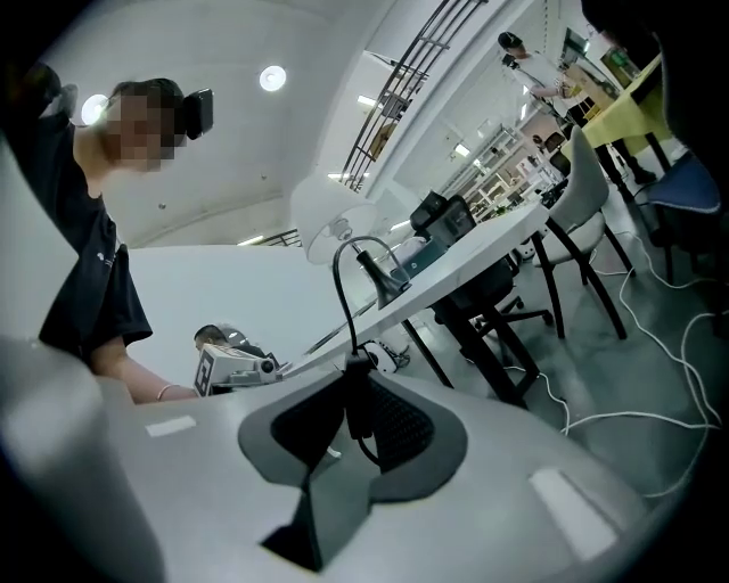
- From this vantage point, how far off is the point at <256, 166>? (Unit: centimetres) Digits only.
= 353.8
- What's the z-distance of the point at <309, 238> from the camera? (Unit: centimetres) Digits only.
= 34.7
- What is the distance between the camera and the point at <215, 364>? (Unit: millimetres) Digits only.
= 147
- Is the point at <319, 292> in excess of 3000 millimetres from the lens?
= Nope
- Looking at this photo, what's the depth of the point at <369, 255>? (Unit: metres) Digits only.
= 0.405
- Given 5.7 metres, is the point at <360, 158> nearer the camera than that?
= Yep
